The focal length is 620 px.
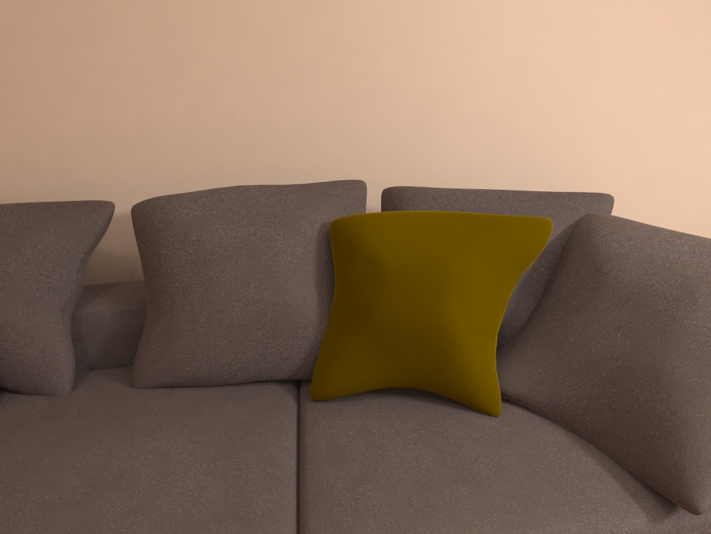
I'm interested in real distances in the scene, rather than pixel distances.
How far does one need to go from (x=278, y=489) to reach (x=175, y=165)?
4.65 feet

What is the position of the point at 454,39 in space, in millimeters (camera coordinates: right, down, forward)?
(373, -856, 2319)

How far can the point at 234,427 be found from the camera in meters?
1.65

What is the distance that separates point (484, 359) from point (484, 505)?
0.40 meters

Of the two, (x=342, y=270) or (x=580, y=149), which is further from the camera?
(x=580, y=149)

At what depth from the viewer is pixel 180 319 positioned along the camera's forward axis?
1851 millimetres

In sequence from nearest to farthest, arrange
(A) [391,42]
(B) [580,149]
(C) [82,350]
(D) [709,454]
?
(D) [709,454], (C) [82,350], (A) [391,42], (B) [580,149]

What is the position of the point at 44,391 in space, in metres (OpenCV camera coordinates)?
(-0.96, 0.38, 1.91)

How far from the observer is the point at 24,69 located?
223 cm

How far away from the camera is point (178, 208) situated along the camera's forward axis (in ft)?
6.29

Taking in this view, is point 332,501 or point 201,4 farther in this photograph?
point 201,4

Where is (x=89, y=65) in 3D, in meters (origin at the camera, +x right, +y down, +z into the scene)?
(-0.97, -0.73, 2.24)

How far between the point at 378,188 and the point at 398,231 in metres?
0.76

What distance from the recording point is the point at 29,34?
2.19 m

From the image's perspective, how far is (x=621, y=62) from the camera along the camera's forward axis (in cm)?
240

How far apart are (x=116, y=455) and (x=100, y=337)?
2.15ft

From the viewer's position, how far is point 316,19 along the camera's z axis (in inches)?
88.9

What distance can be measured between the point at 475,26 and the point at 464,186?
0.61m

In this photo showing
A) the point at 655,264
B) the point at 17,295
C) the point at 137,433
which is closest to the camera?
the point at 655,264

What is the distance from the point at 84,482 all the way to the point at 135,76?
1468 mm

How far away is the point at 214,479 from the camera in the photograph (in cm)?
145

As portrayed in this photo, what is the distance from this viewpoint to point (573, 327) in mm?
1578

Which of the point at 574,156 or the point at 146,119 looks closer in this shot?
the point at 146,119
